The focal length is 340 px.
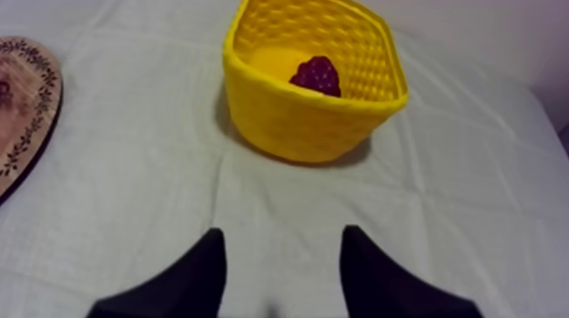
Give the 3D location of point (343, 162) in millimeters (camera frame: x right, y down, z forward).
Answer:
(65, 3, 373)

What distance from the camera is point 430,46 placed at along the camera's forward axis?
1.982 feet

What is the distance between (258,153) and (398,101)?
150mm

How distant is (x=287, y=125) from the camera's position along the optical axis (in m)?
0.296

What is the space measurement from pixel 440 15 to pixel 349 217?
1.595ft

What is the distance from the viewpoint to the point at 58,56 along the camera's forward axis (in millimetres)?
359

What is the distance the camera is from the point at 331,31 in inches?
17.17

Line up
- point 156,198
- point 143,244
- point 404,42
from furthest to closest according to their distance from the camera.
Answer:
point 404,42, point 156,198, point 143,244

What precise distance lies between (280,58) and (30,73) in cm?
33.4

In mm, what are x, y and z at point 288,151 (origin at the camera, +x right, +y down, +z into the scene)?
(4, -7, 334)

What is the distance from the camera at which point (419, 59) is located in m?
0.559

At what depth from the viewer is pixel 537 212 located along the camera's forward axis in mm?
420

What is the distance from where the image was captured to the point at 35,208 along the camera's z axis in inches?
9.80

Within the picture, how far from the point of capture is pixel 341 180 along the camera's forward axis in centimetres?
35.8

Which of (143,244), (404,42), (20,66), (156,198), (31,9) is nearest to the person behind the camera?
(143,244)

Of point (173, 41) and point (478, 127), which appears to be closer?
point (173, 41)

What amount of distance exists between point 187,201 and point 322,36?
0.289 meters

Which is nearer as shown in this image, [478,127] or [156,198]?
[156,198]

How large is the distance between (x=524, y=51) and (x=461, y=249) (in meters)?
0.562

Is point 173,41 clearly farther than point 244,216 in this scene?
Yes

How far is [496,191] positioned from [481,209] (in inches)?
2.21

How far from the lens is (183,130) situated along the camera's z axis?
34.2cm

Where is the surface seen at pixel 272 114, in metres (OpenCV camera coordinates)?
(-0.010, -0.038, 0.288)
